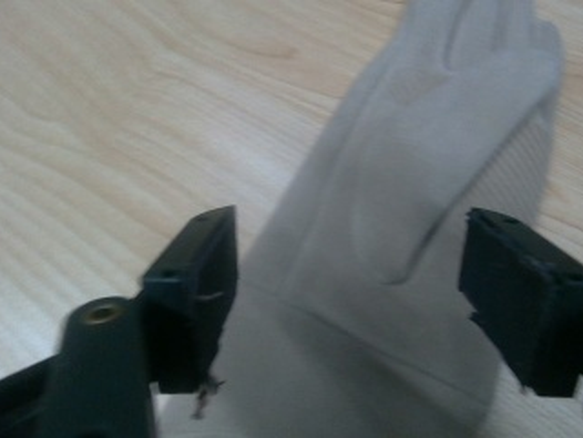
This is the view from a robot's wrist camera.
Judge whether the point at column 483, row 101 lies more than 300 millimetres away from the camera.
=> No.
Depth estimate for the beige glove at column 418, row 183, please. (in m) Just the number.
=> 0.144
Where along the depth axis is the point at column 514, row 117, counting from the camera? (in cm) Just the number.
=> 15.7
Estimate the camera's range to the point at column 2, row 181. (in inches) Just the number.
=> 6.7
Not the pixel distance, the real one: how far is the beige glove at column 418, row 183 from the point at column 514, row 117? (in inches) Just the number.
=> 2.1
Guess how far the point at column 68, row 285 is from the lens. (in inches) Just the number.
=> 5.8
